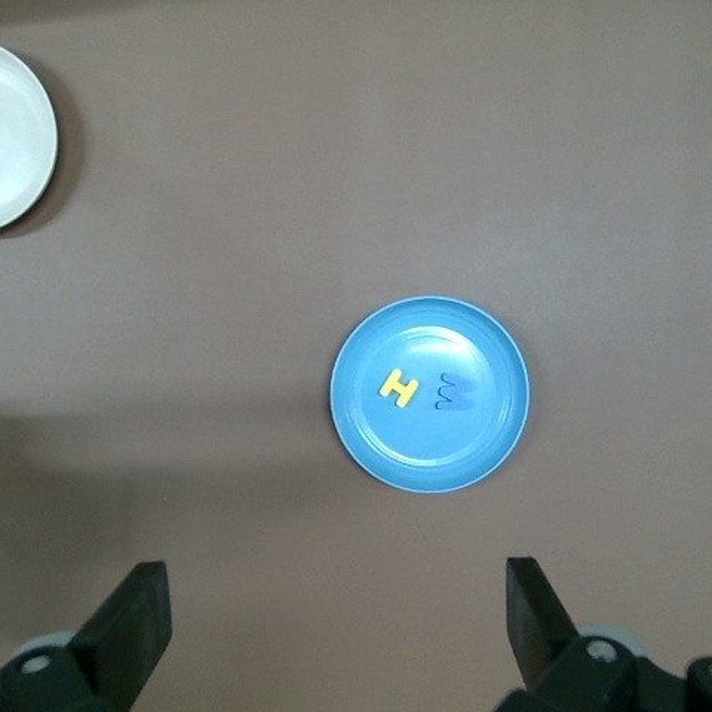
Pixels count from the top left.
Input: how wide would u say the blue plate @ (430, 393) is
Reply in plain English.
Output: About 7.8 inches, judging by the image.
